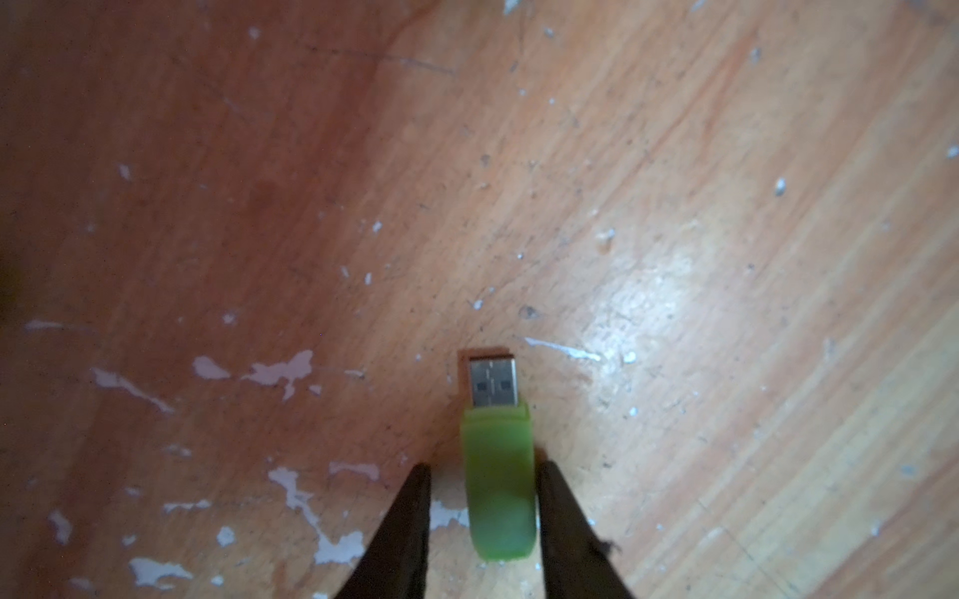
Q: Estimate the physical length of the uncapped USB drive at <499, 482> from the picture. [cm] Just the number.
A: 5.2
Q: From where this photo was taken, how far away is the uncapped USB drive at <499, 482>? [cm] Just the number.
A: 8.5
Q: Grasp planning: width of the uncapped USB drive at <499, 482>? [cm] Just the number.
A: 1.8
